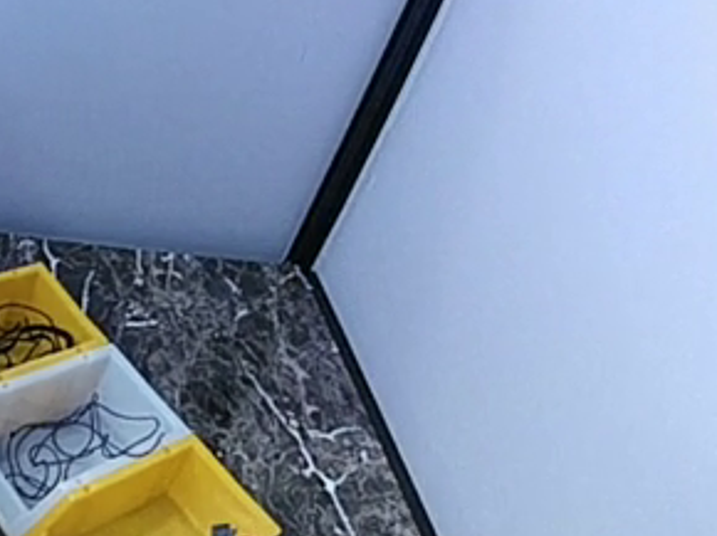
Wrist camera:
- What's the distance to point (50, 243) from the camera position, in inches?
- 37.7 in
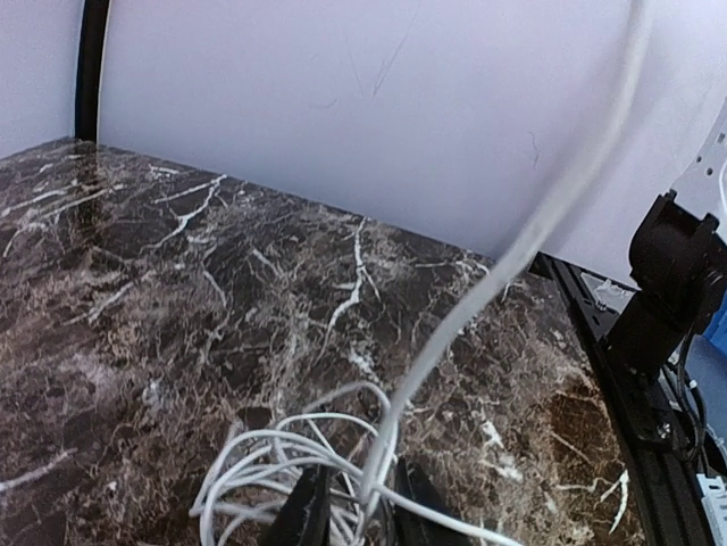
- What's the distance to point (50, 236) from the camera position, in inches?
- 9.9 in
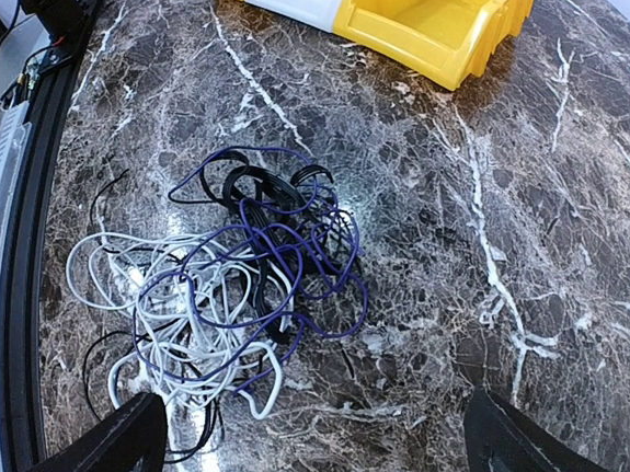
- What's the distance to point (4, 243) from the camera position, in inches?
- 10.7 in
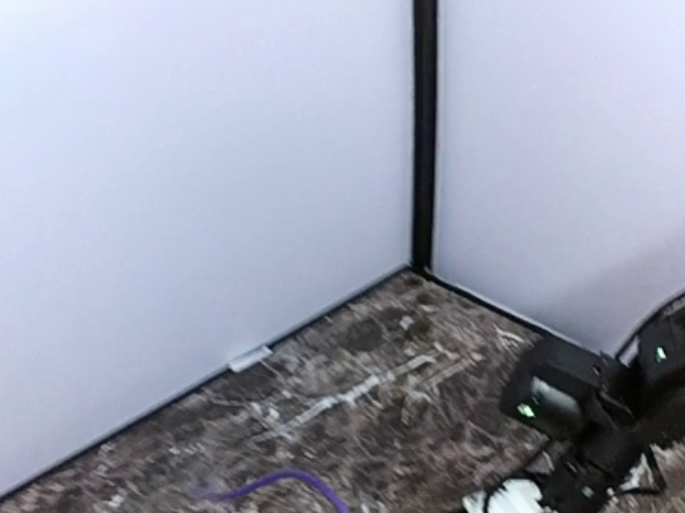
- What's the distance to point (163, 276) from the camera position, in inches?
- 23.9 in
